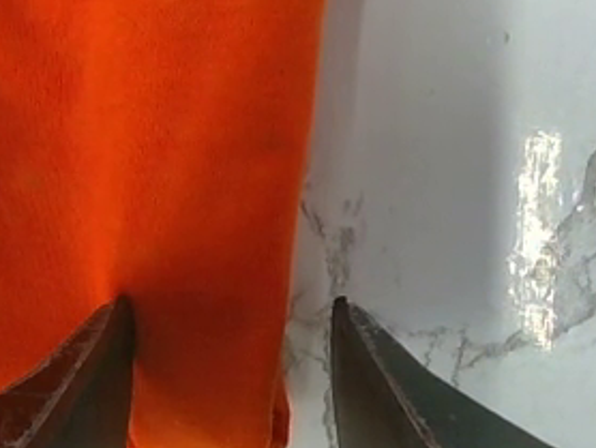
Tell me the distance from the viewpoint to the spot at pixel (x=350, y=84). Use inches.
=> About 5.7 in.
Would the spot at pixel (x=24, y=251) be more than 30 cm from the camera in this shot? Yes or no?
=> no
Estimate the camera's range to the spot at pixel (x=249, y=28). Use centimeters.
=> Around 13.1 cm.
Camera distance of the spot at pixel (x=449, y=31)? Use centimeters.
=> Somewhere near 14.2 cm.
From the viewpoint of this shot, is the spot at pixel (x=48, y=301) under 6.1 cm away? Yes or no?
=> no
